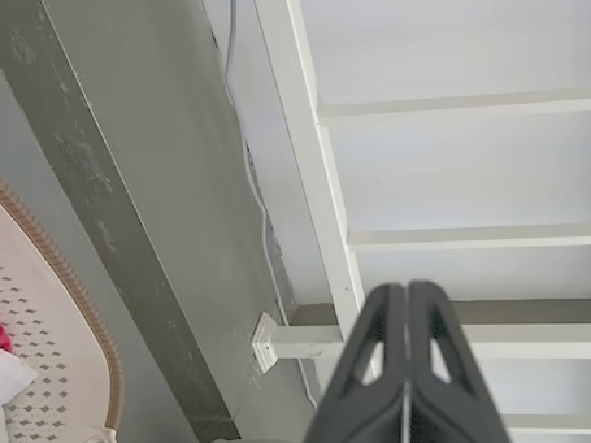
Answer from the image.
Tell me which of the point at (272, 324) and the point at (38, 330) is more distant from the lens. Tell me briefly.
My answer is the point at (272, 324).

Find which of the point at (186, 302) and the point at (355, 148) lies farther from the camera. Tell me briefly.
The point at (355, 148) is more distant.

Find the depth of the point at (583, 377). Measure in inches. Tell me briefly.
That's 46.1 in.

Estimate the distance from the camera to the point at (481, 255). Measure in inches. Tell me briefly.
About 44.9 in.

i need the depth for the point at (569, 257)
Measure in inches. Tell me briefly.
The depth is 43.3 in.

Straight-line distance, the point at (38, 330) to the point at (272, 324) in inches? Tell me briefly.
Just about 21.7 in.

